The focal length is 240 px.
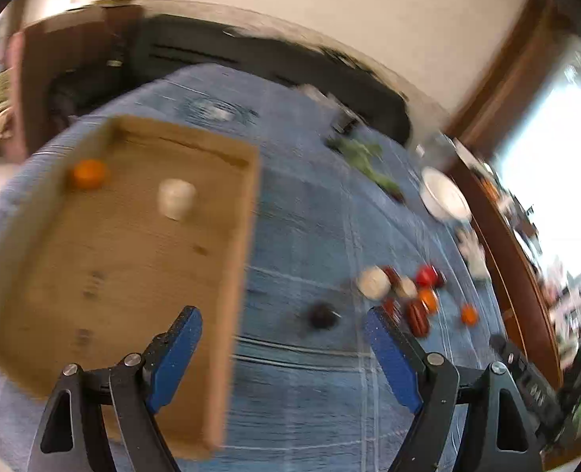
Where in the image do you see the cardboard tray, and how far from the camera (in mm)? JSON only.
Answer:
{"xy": [242, 253], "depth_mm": 182}

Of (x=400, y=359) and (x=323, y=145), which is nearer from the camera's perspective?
(x=400, y=359)

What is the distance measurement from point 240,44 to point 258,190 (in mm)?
1240

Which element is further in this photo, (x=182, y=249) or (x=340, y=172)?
(x=340, y=172)

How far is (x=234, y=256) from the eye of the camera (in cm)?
20.2

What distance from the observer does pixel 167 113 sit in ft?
1.056

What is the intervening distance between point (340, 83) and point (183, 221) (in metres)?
1.307

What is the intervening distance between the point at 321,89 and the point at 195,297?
4.334ft

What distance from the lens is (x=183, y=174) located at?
25.1cm

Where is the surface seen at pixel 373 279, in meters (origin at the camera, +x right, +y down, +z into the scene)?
(0.086, 0.045, 0.239)

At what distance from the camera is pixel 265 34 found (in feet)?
3.275

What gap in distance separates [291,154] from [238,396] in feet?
1.100

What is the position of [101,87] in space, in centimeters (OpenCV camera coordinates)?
(-99.5, -80.6, 81.6)

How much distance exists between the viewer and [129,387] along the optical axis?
52mm

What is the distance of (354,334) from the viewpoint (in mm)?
218

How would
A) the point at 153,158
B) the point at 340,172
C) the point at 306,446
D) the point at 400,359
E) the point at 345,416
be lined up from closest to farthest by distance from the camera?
the point at 400,359 → the point at 306,446 → the point at 345,416 → the point at 153,158 → the point at 340,172

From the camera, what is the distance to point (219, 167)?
28.2 centimetres

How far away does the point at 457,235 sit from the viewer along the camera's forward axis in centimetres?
47.6
